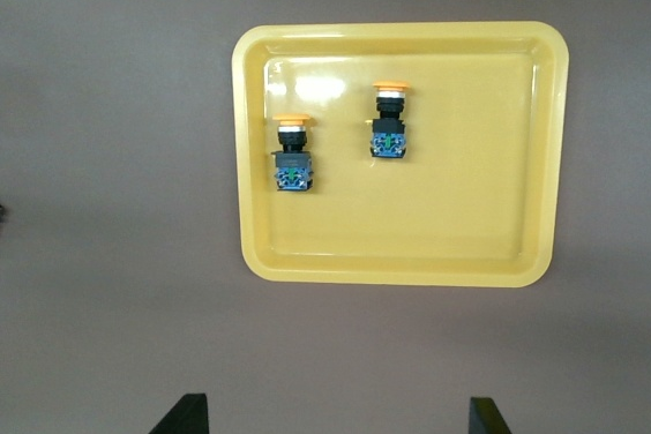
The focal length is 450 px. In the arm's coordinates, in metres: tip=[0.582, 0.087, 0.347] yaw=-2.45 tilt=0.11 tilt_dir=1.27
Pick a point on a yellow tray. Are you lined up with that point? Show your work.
Yellow tray: pixel (457, 212)
Where the gripper would land: (389, 241)
Error right in the picture ≈ 0.076 m
Error up in the picture ≈ 0.033 m
Picture right, in the arm's axes = (cos(yaw), sin(yaw)) = (cos(-2.45), sin(-2.45)) = (-0.770, -0.638)
Picture up, in the arm's axes = (-sin(yaw), cos(yaw)) = (0.638, -0.770)
Move = error right × picture right + error up × picture up = 0.076 × (-0.770, -0.638) + 0.033 × (0.638, -0.770) = (-0.037, -0.074) m
Goal = tip + move = (0.582, 0.087) + (-0.037, -0.074) = (0.545, 0.013) m
Length of the move = √((-0.037)² + (-0.074)²) = 0.083 m
Lined up (within 0.02 m)? 0.083 ≥ 0.02, so no
